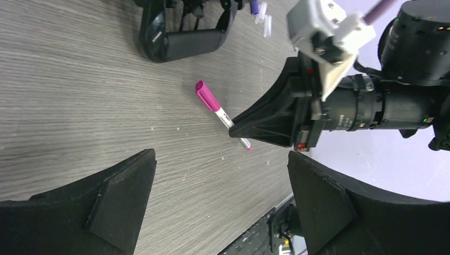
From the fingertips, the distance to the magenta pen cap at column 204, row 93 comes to 4.5 inches.
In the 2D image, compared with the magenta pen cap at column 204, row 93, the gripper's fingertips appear lower.
